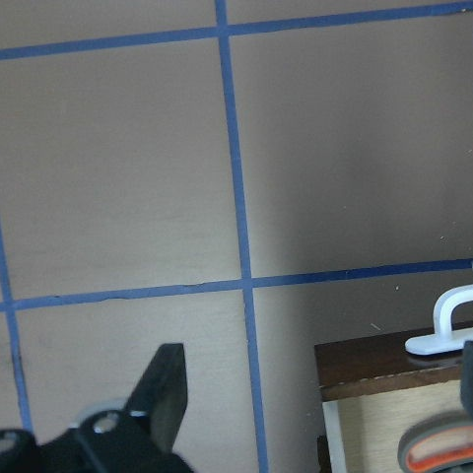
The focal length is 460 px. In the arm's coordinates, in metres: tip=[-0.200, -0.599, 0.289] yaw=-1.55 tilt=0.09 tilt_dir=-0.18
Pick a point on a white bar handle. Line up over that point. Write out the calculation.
White bar handle: at (445, 340)
Where the gripper would land: (304, 239)
Gap right in the image ≈ 0.084 m
Gap up in the image ≈ -0.044 m
Image right, in the arm's axes = (cos(yaw), sin(yaw)) = (cos(-1.55), sin(-1.55)) = (0.021, -1.000)
Image up, in the arm's axes = (-sin(yaw), cos(yaw)) = (1.000, 0.021)
Move = gap right * image right + gap up * image up = 0.084 * (0.021, -1.000) + (-0.044) * (1.000, 0.021) = (-0.042, -0.085) m
New position = tip + move = (-0.200, -0.599) + (-0.042, -0.085) = (-0.242, -0.684) m
Distance to move = sqrt((-0.042)^2 + (-0.085)^2) = 0.095 m
Lined up before the move (within 0.02 m)? 0.095 >= 0.02, so no
